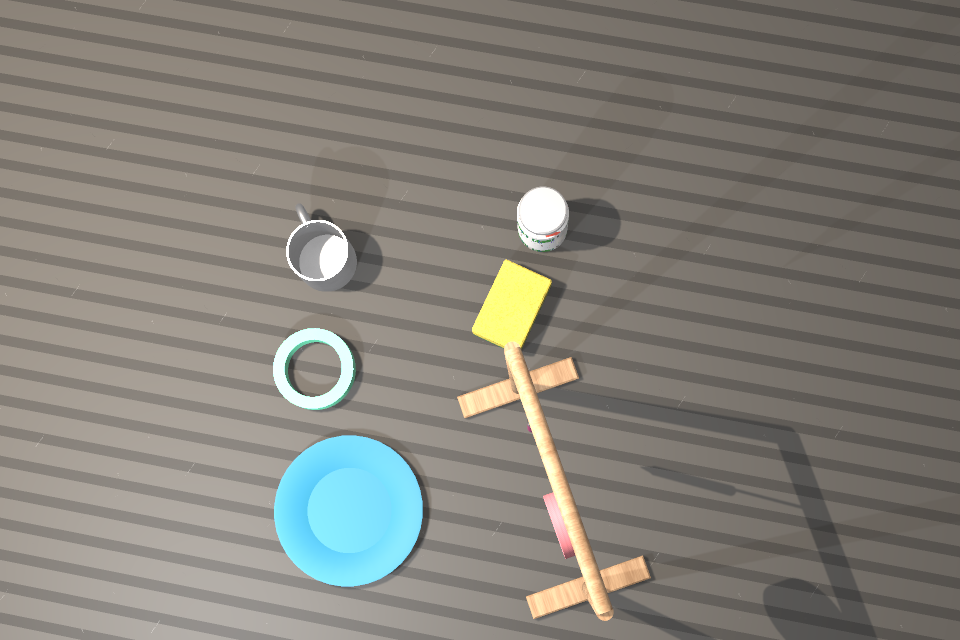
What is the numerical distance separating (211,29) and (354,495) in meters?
0.679

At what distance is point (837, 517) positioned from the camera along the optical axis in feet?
5.488

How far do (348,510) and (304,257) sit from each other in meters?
0.345

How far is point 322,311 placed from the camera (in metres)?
1.742

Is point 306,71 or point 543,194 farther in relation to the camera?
point 306,71

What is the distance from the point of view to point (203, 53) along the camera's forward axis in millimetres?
1802

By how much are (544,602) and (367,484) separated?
0.276 metres

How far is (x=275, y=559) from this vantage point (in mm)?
1696

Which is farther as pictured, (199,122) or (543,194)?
(199,122)

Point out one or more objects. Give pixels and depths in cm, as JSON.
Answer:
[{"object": "plate", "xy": [348, 510], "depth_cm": 169.7}]

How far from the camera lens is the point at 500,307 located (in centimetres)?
169.6

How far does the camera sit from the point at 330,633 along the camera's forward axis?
167.9cm

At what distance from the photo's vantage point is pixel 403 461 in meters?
1.692

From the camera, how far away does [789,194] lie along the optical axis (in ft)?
5.700

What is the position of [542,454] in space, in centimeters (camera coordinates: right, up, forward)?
(6.2, -13.3, 128.2)

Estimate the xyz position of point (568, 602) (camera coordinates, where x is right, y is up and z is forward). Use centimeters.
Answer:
(11.4, -36.3, 166.0)

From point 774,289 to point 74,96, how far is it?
0.997m
